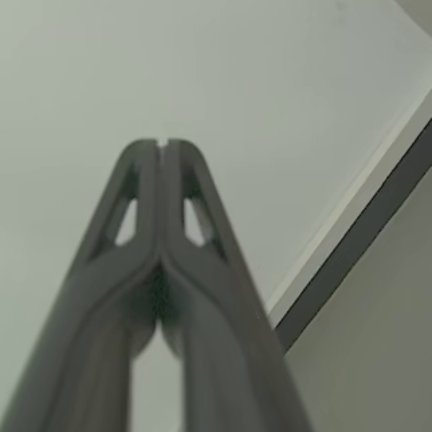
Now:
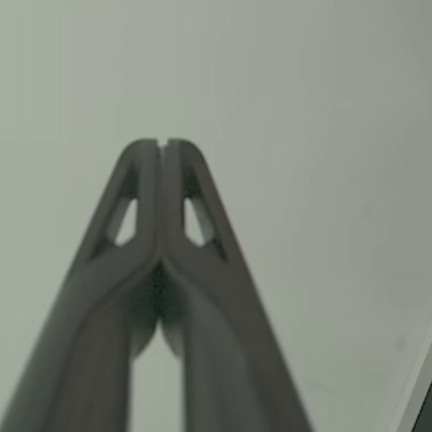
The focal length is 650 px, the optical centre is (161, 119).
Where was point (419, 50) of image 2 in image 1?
[312, 84]
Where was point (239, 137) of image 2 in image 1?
[126, 114]
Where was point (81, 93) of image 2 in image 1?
out of view
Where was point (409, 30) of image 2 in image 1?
[310, 63]
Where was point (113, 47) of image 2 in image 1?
out of view
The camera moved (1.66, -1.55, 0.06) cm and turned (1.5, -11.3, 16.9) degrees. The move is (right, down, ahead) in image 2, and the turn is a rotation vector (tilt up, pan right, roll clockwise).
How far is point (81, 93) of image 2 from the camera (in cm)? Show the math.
Same point in image 1: out of view, so can't triangulate
Estimated depth ≈ 62.8 cm
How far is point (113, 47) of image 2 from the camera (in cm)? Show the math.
Same point in image 1: out of view, so can't triangulate
Estimated depth ≈ 61.1 cm
